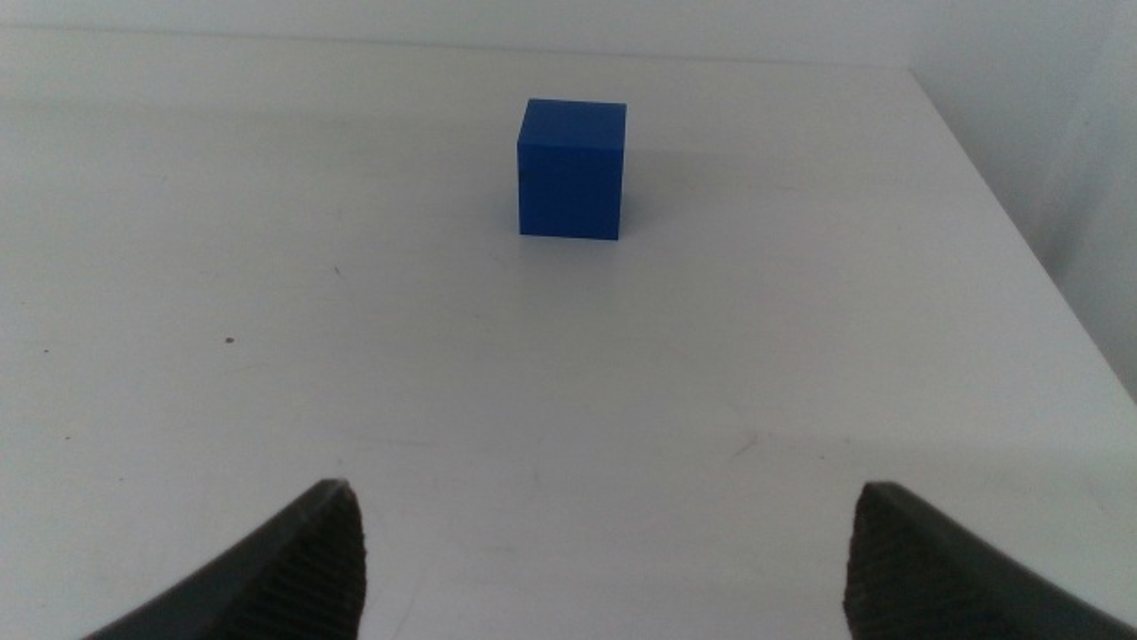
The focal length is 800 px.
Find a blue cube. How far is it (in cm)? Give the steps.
Pixel: (572, 168)
Endpoints: (566, 237), (574, 102)
Apparent size = sqrt((574 - 566)**2 + (237 - 102)**2) = 135 px
Real size ~ 7.1 cm
Depth = focal length * real size / apparent size = 800 * 7.1 / 135 = 42.1 cm
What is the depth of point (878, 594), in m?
0.11
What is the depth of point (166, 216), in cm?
42.1
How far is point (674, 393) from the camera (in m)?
0.33
